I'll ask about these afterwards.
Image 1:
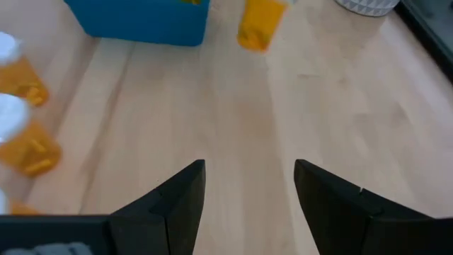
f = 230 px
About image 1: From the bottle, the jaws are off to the right as seen in the photo.
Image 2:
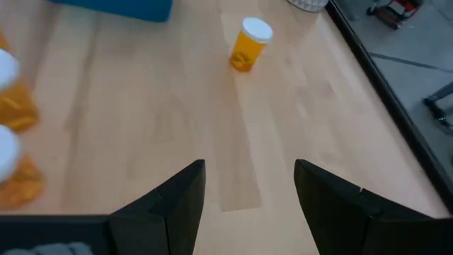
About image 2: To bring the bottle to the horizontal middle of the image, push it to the right.
